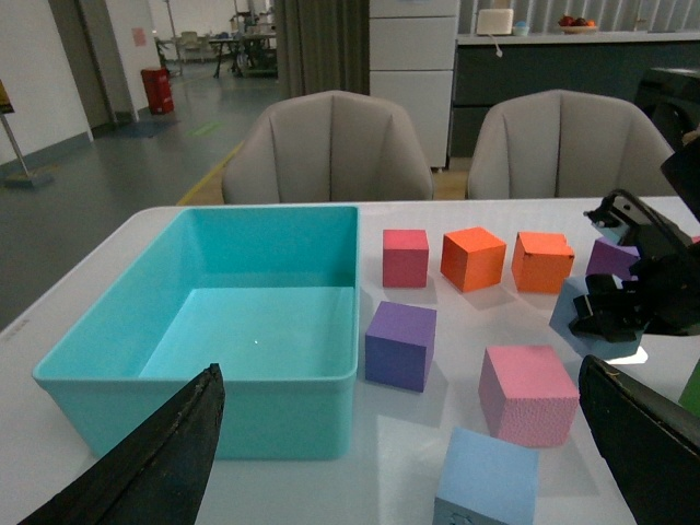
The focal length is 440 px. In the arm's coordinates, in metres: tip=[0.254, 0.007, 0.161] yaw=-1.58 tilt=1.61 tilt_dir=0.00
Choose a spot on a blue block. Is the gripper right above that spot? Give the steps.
Blue block: pixel (489, 483)
Spot straight below the gripper: below the picture
Error right in the picture ≈ 0.084 m
Error up in the picture ≈ 0.101 m
Picture right, in the arm's axes = (cos(yaw), sin(yaw)) = (cos(-1.58), sin(-1.58)) = (-0.009, -1.000)
Picture up, in the arm's axes = (-sin(yaw), cos(yaw)) = (1.000, -0.009)
Move = error right × picture right + error up × picture up = 0.084 × (-0.009, -1.000) + 0.101 × (1.000, -0.009) = (0.100, -0.085) m
Goal = tip + move = (0.254, 0.007) + (0.100, -0.085) = (0.354, -0.078) m
Length of the move = √(0.100² + (-0.085)²) = 0.131 m
Lined up (within 0.02 m)? 0.131 ≥ 0.02, so no
